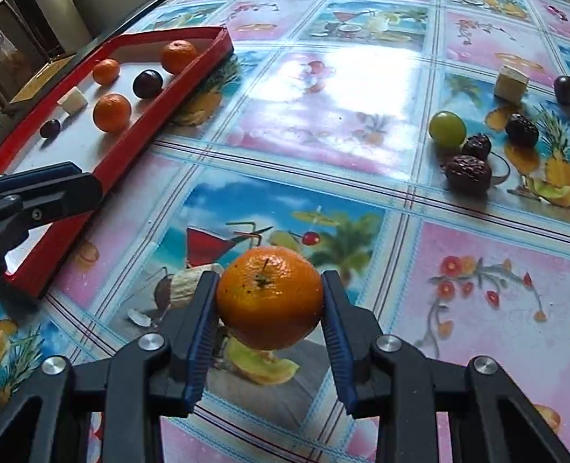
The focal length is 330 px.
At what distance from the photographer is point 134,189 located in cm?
22.9

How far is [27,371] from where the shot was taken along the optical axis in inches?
6.17

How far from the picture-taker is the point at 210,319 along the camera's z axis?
98mm

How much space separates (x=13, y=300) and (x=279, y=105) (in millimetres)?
267

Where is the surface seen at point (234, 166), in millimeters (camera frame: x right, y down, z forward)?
(-34, -44, 221)

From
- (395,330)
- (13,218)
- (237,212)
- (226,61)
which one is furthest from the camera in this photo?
(226,61)

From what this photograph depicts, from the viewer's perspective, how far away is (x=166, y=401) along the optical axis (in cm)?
6.4

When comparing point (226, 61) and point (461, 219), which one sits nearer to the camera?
point (461, 219)

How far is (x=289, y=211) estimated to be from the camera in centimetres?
19.5

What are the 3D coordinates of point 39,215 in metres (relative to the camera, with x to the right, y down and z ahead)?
(-0.104, -0.004, 0.113)

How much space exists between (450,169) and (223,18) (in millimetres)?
362

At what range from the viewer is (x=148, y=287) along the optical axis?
0.603 feet

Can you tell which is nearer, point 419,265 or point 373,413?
point 373,413

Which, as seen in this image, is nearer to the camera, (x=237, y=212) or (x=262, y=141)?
(x=237, y=212)

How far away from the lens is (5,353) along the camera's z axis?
165mm

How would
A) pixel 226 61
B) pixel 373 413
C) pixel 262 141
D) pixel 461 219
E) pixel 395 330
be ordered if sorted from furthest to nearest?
1. pixel 226 61
2. pixel 262 141
3. pixel 461 219
4. pixel 395 330
5. pixel 373 413

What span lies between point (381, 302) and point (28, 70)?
6.369 ft

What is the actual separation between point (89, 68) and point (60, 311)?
0.327 meters

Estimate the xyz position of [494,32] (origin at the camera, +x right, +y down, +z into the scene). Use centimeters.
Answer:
(23.8, -21.2, 26.3)

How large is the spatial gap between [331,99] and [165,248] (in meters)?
0.164

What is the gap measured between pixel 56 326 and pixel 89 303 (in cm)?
3.3

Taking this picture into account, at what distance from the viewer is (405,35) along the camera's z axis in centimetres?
27.4

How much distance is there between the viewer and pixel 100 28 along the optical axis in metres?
1.563
